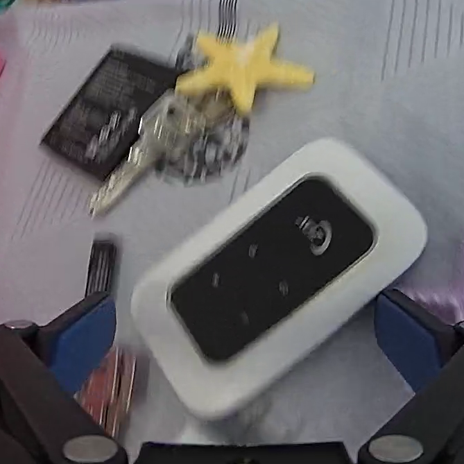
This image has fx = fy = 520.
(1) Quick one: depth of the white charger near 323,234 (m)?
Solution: I'd say 0.163 meters.
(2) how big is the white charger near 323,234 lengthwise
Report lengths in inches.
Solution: 3.8 inches.
